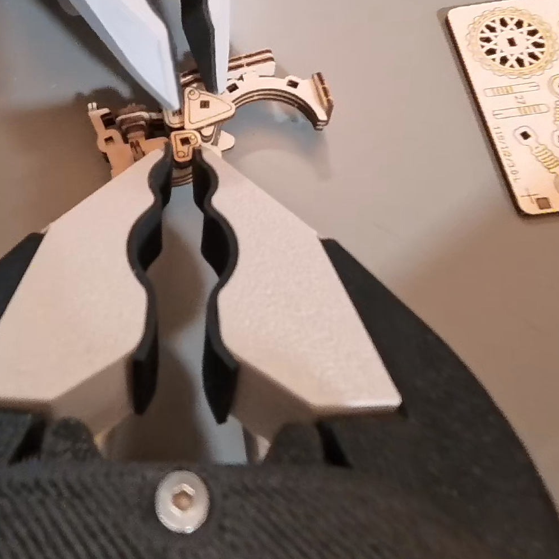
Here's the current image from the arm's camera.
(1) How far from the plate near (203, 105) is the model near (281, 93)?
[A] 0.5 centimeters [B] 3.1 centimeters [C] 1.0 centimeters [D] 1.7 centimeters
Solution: [B] 3.1 centimeters
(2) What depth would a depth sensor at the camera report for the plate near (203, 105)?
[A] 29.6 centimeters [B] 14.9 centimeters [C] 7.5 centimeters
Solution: [B] 14.9 centimeters
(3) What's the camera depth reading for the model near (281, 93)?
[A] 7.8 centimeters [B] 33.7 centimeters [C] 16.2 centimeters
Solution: [C] 16.2 centimeters
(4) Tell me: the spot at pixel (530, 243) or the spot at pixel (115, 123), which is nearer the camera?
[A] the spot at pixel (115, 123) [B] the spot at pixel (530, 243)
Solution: [A] the spot at pixel (115, 123)
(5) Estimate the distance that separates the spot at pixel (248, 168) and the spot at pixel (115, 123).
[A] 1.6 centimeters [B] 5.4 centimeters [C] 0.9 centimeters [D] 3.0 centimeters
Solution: [B] 5.4 centimeters
